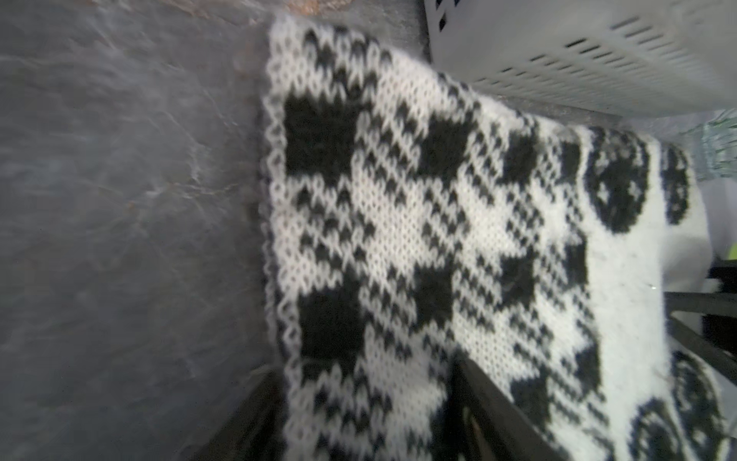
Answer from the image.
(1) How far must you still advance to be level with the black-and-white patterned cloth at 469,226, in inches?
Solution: 1.0 in
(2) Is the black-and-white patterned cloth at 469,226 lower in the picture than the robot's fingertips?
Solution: no
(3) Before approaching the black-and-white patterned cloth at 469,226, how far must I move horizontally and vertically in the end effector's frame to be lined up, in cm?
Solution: right 3.7 cm, up 4.4 cm
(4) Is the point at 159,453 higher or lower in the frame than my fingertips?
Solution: lower
